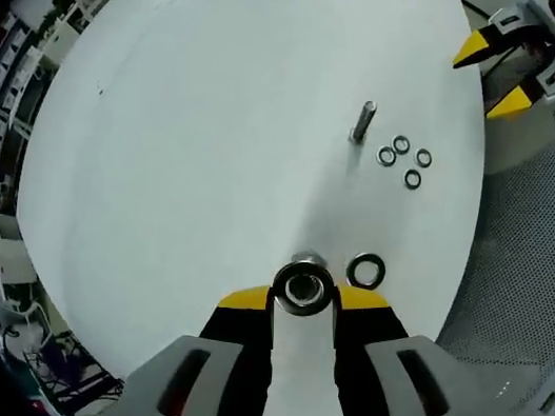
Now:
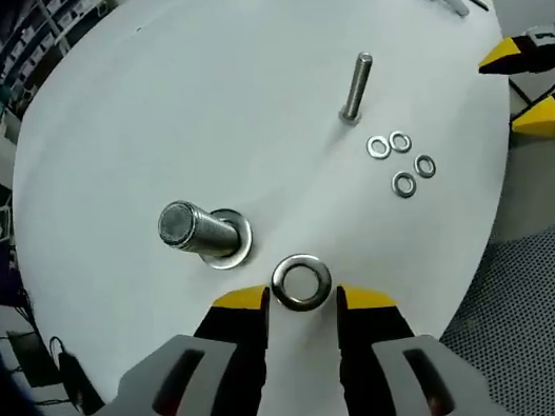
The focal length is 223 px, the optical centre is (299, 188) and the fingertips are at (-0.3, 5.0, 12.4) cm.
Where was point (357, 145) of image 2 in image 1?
[369, 159]
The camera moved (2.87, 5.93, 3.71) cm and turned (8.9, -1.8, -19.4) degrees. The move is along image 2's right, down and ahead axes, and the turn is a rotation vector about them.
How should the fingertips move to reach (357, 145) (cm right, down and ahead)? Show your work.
Match in image 1: (369, 159)
Lens distortion: small
Without the rotation = (369, 159) rotated by (-8.9, 1.8, 19.4) degrees = (377, 219)
Disparity in y = 219 - 145 = 74 px
Pixels from centre = 219 - 188 = 31 px
Depth = (focal length * move down - pixels from centre * move ahead) / disparity = (223 * 5.93 - 31 * 3.71) / 74 = (1322.39 - 115.01) / 74 = 1207.38 / 74 = 16.3 cm
Right of the camera: about 4.4 cm
Down from the camera: about -3.2 cm
Offset = (right, down, depth) - fingertips = (4.4, -3.2, 16.3) - (-0.3, 5.0, 12.4) = (4.7, -8.2, 3.9) cm
Between the fingers? no
